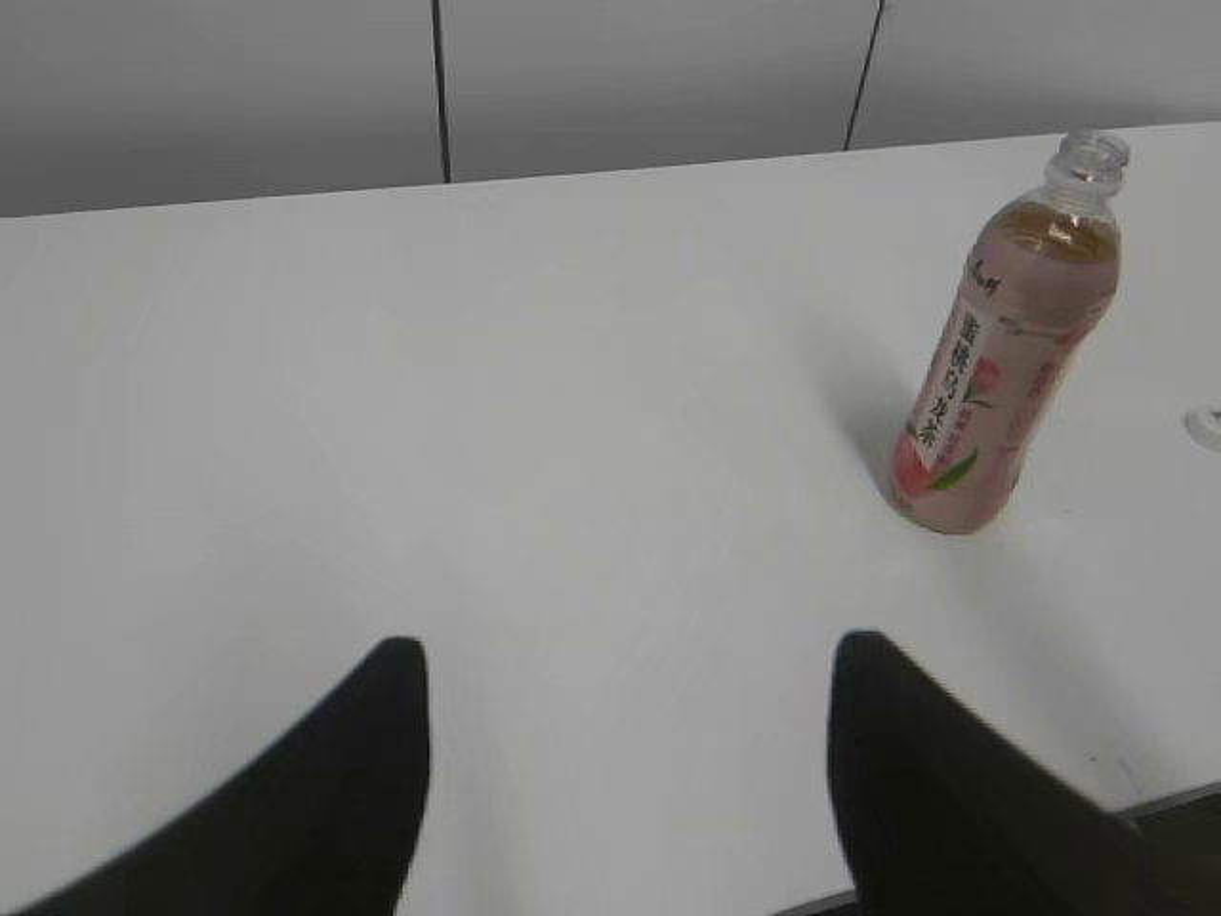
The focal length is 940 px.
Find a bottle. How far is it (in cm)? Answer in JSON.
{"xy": [1002, 355], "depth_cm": 42.8}
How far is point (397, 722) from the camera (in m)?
0.103
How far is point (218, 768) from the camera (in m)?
0.377
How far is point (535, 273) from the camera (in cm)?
64.5
